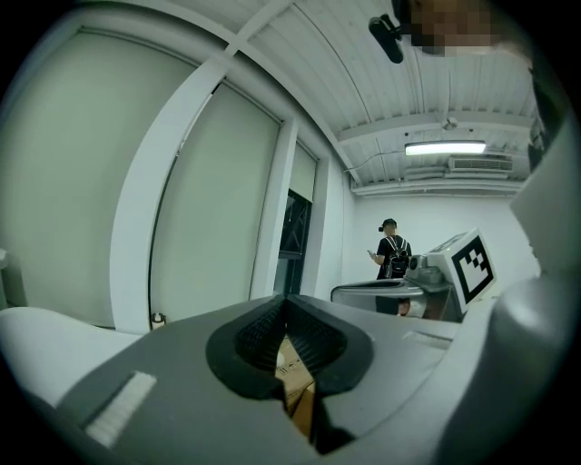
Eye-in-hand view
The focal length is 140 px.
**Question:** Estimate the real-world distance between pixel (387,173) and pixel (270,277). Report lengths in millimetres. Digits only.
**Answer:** 3239

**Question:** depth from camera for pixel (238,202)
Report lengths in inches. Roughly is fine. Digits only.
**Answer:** 43

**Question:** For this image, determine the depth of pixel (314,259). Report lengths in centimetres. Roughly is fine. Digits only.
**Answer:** 184

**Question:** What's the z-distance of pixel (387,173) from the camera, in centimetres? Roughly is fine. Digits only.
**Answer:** 257

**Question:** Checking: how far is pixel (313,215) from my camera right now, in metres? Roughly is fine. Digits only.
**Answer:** 1.97

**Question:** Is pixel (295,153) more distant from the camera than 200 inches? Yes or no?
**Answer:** No.

